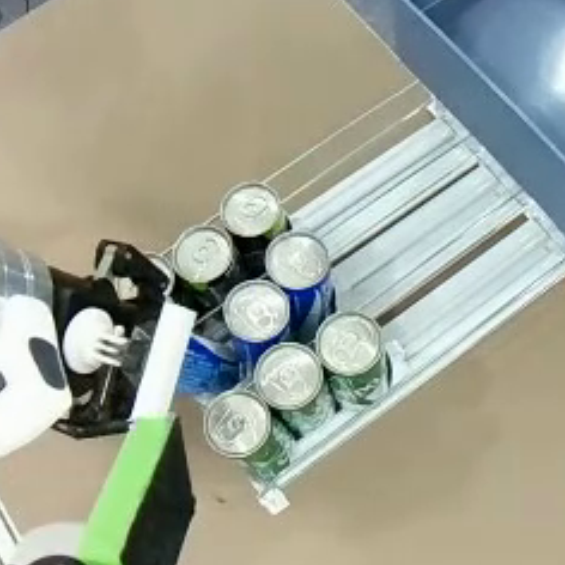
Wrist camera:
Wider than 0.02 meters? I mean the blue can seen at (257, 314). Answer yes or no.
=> Yes
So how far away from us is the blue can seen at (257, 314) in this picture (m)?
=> 0.659 meters
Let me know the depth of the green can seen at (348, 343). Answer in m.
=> 0.648 meters
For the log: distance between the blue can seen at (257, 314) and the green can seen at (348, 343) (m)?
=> 0.075 meters
